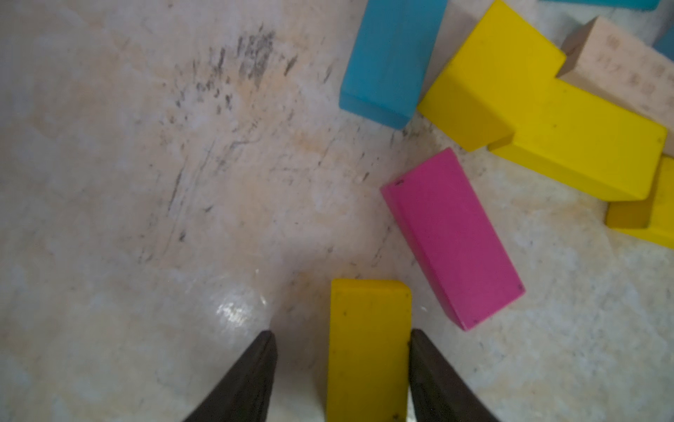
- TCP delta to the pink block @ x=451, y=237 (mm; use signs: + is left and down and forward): [-41, -40, 11]
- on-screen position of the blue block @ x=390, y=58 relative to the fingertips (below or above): above
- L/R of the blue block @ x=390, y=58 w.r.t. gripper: right
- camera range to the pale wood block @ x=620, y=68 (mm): 95
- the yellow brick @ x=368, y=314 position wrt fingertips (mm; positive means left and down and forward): [-10, -18, -2]
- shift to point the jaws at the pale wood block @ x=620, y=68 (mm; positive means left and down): [-113, -92]
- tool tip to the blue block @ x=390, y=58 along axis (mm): 40
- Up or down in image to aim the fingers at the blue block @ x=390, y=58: up
